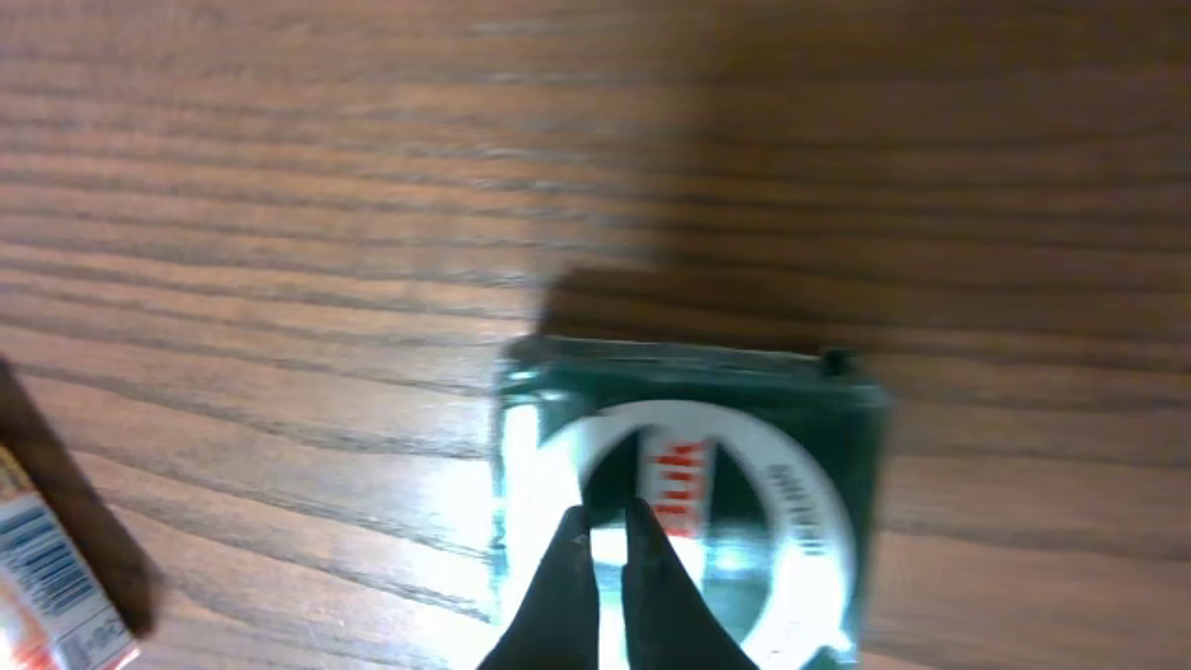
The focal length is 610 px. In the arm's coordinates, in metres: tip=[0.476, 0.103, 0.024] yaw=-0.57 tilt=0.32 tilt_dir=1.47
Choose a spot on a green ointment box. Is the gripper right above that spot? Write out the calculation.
Green ointment box: pixel (730, 434)
Where the gripper would land: (611, 480)
Error right in the picture ~ 0.021 m
Error up in the picture ~ 0.018 m
Picture right, in the arm's axes = (cos(yaw), sin(yaw)) = (cos(-0.57), sin(-0.57)) = (0.842, -0.540)
Picture up, in the arm's axes = (-sin(yaw), cos(yaw)) = (0.540, 0.842)
Move = error right * picture right + error up * picture up = 0.021 * (0.842, -0.540) + 0.018 * (0.540, 0.842) = (0.027, 0.004) m
Goal = tip + move = (0.476, 0.103) + (0.027, 0.004) = (0.503, 0.107) m
Distance to move = sqrt(0.027**2 + 0.004**2) = 0.027 m
Lined up (within 0.02 m)? 0.027 >= 0.02, so no
